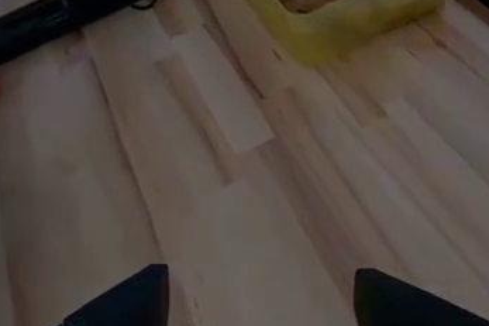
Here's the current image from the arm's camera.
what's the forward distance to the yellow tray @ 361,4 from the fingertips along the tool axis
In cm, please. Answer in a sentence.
Moving straight along its axis, the tool tip reaches the level of the yellow tray @ 361,4 after 36.5 centimeters.
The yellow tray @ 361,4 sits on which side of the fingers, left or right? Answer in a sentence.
Horizontally, the yellow tray @ 361,4 is offset from the gripper to the right.
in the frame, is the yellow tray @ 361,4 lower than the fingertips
No.
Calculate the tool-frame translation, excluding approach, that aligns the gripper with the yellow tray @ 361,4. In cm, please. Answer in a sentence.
In the gripper's frame, pointing the fingers straight at the yellow tray @ 361,4 calls for a shift of 11.5 centimeters to the right and 7.9 centimeters up.
